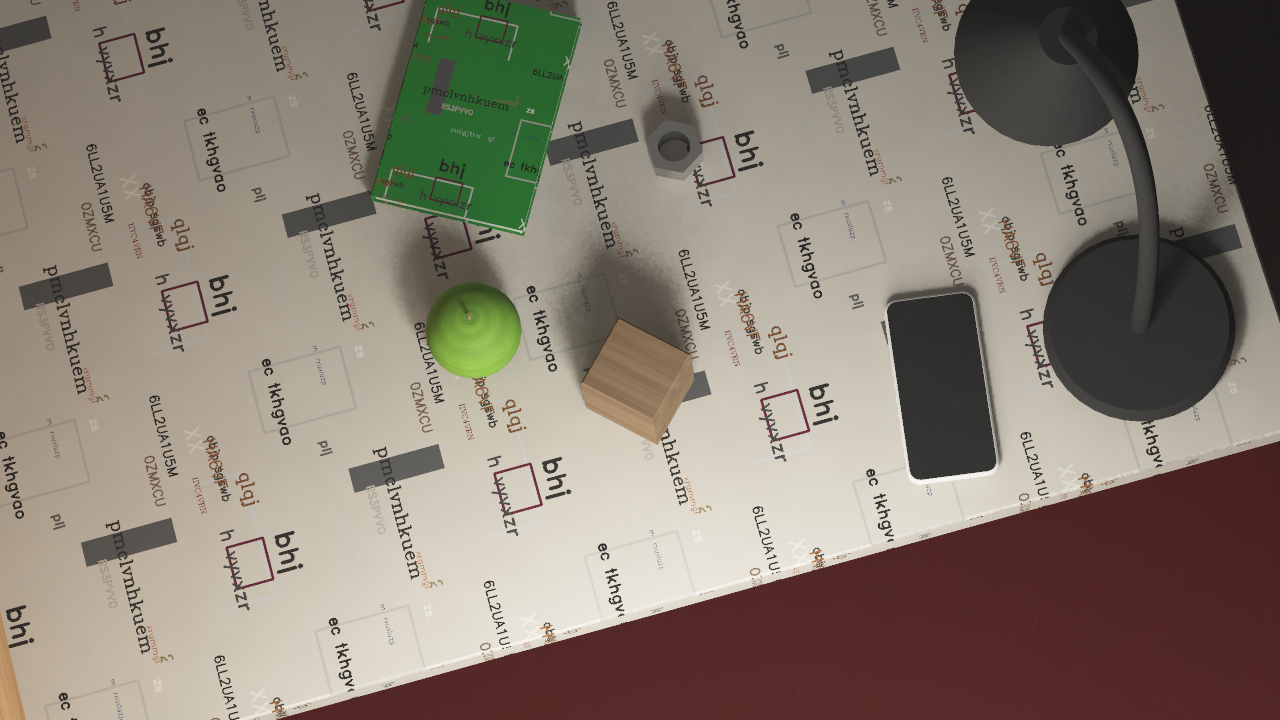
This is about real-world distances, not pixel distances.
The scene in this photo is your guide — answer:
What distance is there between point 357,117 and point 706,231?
283mm

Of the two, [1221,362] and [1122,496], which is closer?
[1221,362]

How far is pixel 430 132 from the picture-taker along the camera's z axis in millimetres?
3242

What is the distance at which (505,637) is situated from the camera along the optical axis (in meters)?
3.152

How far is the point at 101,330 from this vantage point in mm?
3229

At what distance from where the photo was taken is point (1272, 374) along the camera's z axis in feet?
10.422

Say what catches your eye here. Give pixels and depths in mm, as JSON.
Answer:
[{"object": "nut", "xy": [673, 133], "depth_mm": 3233}]

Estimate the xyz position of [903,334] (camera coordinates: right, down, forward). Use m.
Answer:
(0.197, -0.019, 3.190)

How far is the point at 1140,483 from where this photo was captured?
12.813 ft

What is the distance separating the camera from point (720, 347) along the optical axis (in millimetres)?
3202

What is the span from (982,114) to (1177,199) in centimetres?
29.6

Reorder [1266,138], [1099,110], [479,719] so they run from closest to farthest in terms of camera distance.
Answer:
[1099,110]
[1266,138]
[479,719]

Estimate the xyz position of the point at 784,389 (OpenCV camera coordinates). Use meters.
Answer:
(0.108, 0.022, 3.191)

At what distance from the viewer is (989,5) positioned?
116.53 inches

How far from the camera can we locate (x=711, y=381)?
319.6 centimetres

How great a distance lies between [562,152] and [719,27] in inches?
6.12

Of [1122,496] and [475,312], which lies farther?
[1122,496]

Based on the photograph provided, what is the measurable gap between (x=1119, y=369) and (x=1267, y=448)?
77.9 centimetres
